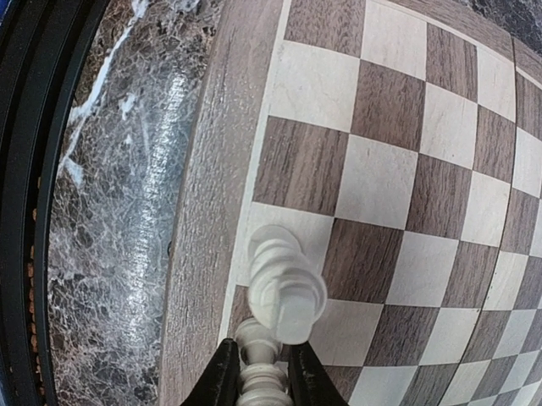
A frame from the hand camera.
(1) Checking: how far is the spot at column 471, row 321 from my camera right now?
Solution: approximately 0.107 metres
(2) Checking: how far is the board seen at column 207, row 211 from my camera right now?
Solution: approximately 0.100 metres
(3) Checking: how far is the spot at column 91, row 378 from my camera right now?
Solution: approximately 0.128 metres
(4) Checking: how far is the spot at column 148, row 18 from my camera right now?
Solution: approximately 0.115 metres
(5) Checking: how far is the spot at column 43, row 306 from my camera right now?
Solution: approximately 0.124 metres
(6) Checking: how far is the spot at column 400, row 207 from my camera right now?
Solution: approximately 0.102 metres
